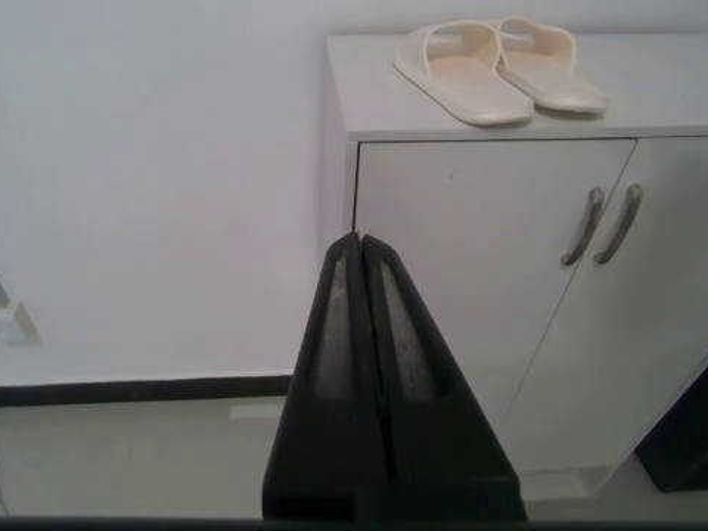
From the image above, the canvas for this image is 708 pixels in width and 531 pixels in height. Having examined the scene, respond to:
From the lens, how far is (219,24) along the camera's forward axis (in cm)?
61.9

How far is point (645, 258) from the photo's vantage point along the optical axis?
57.7 centimetres

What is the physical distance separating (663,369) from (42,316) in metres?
1.06

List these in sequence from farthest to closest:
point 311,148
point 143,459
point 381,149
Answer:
point 143,459
point 311,148
point 381,149

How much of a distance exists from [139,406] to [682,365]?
3.388 ft

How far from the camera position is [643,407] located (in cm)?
79.9

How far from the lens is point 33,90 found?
2.057 ft

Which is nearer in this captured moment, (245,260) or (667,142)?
(667,142)

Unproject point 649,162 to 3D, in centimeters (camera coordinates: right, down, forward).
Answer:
(28.8, -10.0, 49.0)

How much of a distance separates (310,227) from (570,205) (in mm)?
439

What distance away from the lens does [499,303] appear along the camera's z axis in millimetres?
589

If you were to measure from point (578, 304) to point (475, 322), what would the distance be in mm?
129

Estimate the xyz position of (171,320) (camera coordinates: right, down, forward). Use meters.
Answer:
(-0.363, 0.109, 0.926)

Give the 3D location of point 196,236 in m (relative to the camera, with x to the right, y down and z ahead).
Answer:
(-0.273, -0.050, 0.810)

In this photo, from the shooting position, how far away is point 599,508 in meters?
1.04

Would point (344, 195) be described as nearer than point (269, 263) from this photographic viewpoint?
Yes

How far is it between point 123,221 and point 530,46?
0.64 m

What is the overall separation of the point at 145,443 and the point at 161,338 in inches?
9.68

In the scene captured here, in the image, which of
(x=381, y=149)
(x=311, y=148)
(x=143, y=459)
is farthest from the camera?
(x=143, y=459)

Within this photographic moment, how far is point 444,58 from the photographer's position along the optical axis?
0.52 meters

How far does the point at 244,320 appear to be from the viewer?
0.95 meters

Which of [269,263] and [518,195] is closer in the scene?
[518,195]

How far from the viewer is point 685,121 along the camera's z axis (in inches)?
19.03
